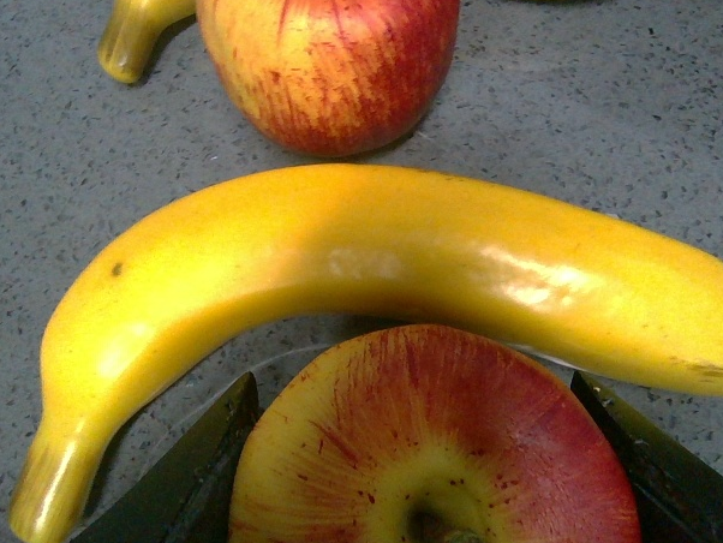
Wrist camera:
Input: need distance the red apple near <435, 454> to the surface at <7, 88>
Output: about 222 millimetres
Input: Find how much deeper the surface at <7, 88> is than the surface at <297, 41> in this image.
Output: about 84 millimetres
Input: Check whether the distance from the camera to the red apple near <435, 454> is below 90 millimetres. Answer yes or no.
Output: yes
Input: Is the surface at <529, 88> more than 390 millimetres from where the picture was taken? Answer yes or no.
Output: no
Input: Compute the depth of the surface at <185, 460> in camera coordinates.
Output: about 68 millimetres
Input: depth of the surface at <192, 40>
Output: about 194 millimetres
Input: Looking at this photo, what's the depth of the surface at <339, 368>?
Output: about 74 millimetres
